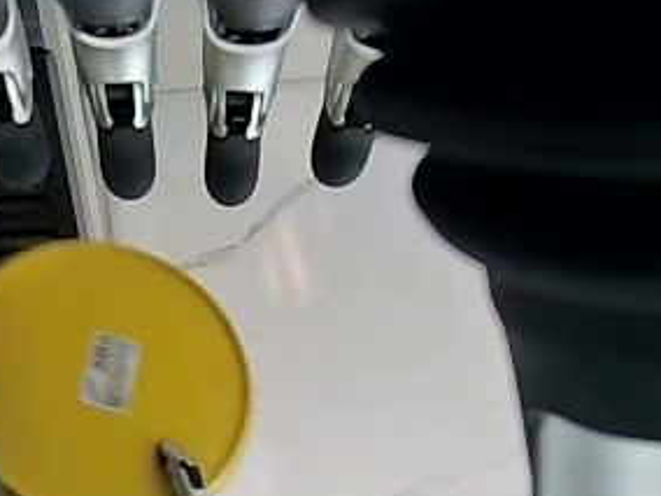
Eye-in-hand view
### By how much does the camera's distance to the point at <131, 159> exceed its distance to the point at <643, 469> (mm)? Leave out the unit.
84

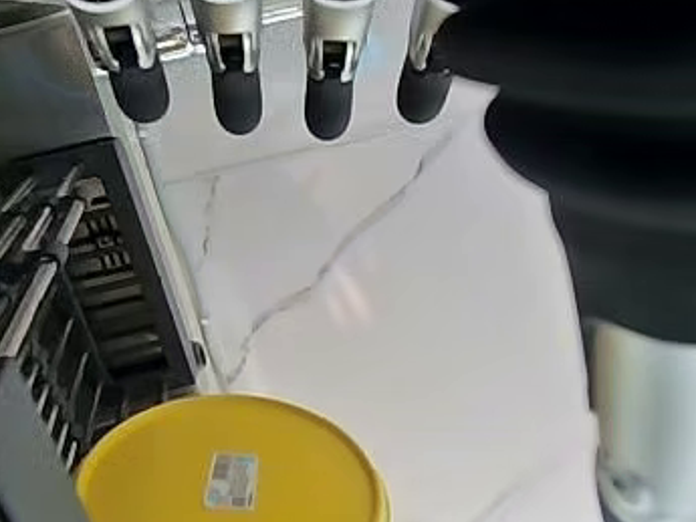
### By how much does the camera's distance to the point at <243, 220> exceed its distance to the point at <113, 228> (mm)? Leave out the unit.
179

